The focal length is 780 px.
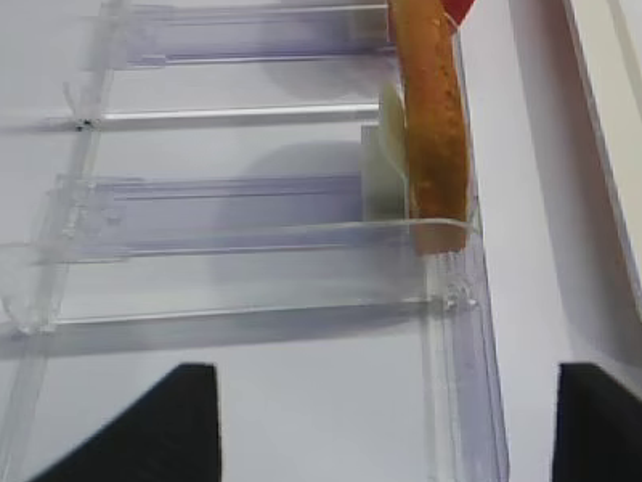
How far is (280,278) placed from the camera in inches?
12.80

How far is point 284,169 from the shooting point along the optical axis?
358mm

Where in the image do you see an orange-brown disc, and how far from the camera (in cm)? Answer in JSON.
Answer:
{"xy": [432, 98], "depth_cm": 24.9}

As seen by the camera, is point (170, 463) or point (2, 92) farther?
point (2, 92)

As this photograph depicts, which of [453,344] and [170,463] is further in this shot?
[453,344]

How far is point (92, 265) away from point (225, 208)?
0.060 metres

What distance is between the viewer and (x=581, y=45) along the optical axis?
1.178 feet

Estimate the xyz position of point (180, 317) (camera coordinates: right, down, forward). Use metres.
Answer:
(-0.056, 0.030, 0.319)

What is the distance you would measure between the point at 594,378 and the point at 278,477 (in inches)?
7.44

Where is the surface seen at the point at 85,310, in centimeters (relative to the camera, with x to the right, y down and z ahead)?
(-9.4, 2.8, 32.5)

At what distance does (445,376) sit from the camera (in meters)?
0.294

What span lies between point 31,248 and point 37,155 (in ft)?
0.178

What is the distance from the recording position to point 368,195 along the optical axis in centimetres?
31.5

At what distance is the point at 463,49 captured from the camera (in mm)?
394

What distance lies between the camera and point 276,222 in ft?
1.121

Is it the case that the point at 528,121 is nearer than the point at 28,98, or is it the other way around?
the point at 528,121

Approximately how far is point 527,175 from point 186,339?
0.162 m

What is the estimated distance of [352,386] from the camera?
0.967 feet
